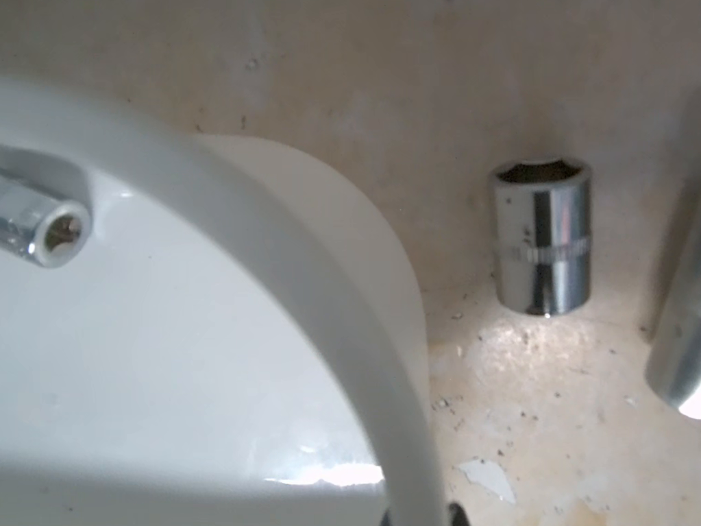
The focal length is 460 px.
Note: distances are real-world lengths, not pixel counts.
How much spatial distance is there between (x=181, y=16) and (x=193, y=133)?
2.3 cm

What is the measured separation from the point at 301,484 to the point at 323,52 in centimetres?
11.5

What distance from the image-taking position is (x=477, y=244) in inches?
4.10

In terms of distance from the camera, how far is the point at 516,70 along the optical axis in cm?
8.8

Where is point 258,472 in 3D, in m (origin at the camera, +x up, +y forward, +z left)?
(-0.060, 0.146, 0.027)

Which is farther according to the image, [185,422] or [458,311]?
[185,422]

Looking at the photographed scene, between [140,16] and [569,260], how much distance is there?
102mm

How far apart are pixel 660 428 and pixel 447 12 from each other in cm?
10.7

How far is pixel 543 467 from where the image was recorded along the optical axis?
125 mm

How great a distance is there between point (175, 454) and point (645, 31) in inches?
6.29

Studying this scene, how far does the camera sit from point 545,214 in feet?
0.26

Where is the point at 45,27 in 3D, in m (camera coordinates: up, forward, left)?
(0.049, 0.114, 0.068)

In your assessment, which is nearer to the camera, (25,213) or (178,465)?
(25,213)

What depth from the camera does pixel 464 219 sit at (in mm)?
103

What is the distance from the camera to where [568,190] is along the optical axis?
0.08 m

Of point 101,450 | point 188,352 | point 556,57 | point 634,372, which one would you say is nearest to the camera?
point 556,57

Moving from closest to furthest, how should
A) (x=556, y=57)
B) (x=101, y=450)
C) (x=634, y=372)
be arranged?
(x=556, y=57) → (x=634, y=372) → (x=101, y=450)

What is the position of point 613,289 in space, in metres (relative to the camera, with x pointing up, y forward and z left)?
(-0.006, 0.099, -0.061)

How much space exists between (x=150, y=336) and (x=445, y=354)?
0.08m

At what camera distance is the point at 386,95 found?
98 mm

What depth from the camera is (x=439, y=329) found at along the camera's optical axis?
0.12 meters

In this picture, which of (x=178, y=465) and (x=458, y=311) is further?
(x=178, y=465)

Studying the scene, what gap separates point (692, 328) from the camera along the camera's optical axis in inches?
3.24
